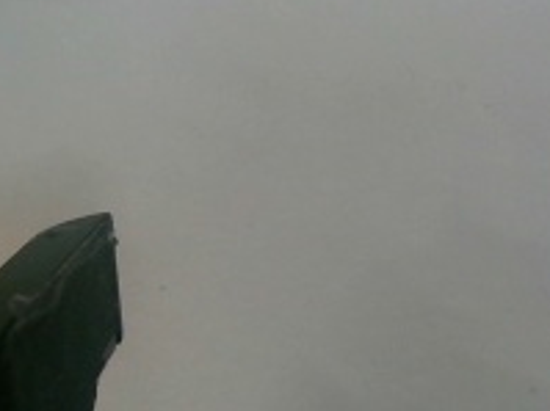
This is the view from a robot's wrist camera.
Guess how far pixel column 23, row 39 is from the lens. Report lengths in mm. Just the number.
232
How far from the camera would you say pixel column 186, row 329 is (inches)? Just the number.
6.7
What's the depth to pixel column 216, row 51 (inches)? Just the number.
8.8
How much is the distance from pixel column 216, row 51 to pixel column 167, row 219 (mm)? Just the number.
72
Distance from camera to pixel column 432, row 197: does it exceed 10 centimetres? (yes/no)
Yes.
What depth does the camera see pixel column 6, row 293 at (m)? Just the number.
0.075
